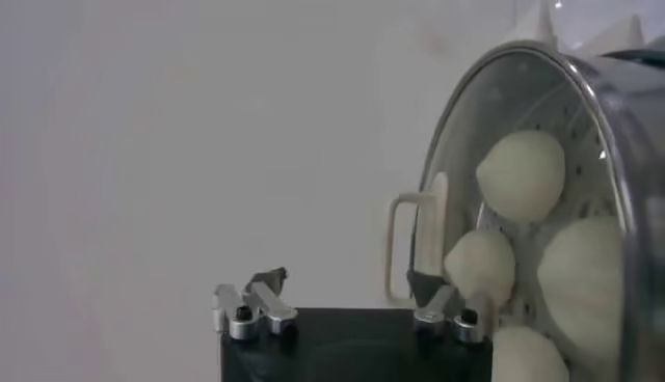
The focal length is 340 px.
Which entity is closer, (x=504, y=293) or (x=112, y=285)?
(x=504, y=293)

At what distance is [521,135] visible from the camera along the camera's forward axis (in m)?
0.26

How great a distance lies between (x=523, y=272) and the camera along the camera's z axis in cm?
27.8

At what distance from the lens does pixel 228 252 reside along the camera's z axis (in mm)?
599

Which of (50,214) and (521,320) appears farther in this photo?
(50,214)

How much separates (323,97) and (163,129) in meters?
0.29

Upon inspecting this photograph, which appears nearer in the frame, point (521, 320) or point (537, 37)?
point (521, 320)

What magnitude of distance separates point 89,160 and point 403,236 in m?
0.57

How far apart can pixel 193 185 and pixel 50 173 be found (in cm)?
26.0

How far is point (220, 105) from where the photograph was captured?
600 mm

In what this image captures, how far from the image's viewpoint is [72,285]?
594 millimetres

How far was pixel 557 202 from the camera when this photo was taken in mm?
250

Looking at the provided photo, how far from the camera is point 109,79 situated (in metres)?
0.61

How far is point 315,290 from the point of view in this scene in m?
0.59

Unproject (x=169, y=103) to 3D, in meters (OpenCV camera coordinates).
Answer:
(-0.295, -0.160, 0.609)

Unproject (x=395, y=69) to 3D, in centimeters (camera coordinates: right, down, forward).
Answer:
(10.8, -21.8, 60.3)

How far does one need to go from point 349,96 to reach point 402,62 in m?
0.11

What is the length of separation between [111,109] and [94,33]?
0.475 ft

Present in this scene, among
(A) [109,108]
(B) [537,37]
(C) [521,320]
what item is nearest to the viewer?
(C) [521,320]

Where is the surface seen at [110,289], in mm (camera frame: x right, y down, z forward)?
(-393, 169, 594)

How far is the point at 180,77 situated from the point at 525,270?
609mm

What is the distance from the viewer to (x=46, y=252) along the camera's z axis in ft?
1.96

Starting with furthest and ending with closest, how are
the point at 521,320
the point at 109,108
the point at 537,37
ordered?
the point at 109,108 > the point at 537,37 > the point at 521,320
